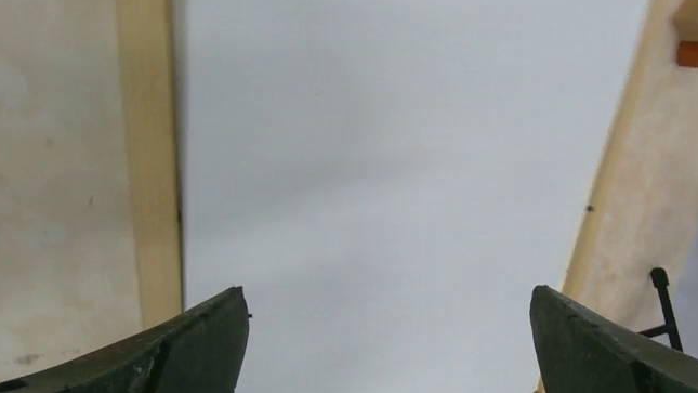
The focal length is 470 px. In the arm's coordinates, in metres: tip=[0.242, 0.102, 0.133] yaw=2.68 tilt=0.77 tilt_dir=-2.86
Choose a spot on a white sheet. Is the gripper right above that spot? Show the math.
White sheet: pixel (399, 95)
Going straight down, the gripper lands at: (263, 209)
Gap right in the picture ≈ 0.079 m
Gap up in the picture ≈ 0.050 m
Picture right, in the arm's axes = (cos(yaw), sin(yaw)) = (cos(2.68), sin(2.68)) = (-0.895, 0.445)
Picture up, in the arm's axes = (-sin(yaw), cos(yaw)) = (-0.445, -0.895)
Move = gap right × picture right + gap up × picture up = 0.079 × (-0.895, 0.445) + 0.050 × (-0.445, -0.895) = (-0.093, -0.010) m
Target = tip + move = (0.242, 0.102) + (-0.093, -0.010) = (0.149, 0.092) m
Length of the move = √((-0.093)² + (-0.010)²) = 0.094 m
Lined up (within 0.02 m)? 0.094 ≥ 0.02, so no
